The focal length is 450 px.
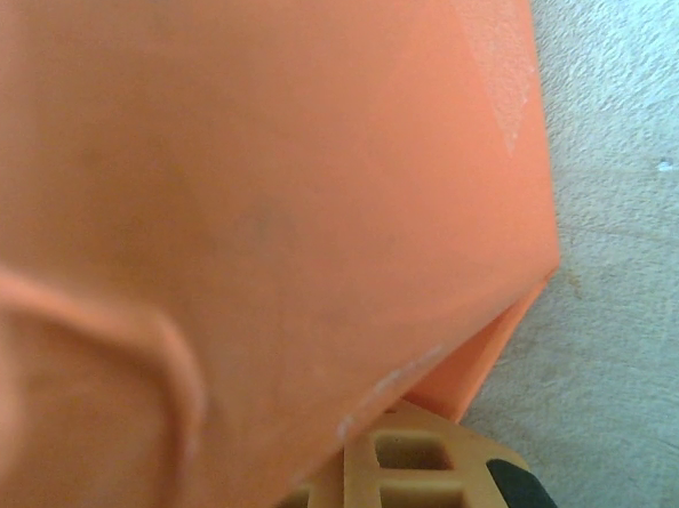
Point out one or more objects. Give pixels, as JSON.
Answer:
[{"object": "paper", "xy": [270, 204]}]

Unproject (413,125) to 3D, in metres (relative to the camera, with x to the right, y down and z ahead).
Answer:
(0.012, -0.022, 0.075)

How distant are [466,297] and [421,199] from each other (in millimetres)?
18

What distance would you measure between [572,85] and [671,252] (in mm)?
28

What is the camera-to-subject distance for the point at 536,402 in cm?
7.4

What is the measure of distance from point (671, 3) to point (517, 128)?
2.5 centimetres

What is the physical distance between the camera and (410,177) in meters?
0.07

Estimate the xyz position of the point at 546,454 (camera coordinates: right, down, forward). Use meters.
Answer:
(0.034, 0.033, 0.073)

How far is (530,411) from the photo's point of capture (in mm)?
74

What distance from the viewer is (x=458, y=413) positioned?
7.8 centimetres

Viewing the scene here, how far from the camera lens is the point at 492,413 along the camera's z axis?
7.8cm

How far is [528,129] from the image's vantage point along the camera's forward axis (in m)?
0.07

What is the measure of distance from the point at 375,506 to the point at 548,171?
0.06 m

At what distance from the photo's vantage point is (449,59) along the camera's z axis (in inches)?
2.97

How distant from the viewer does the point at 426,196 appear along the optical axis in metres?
0.07
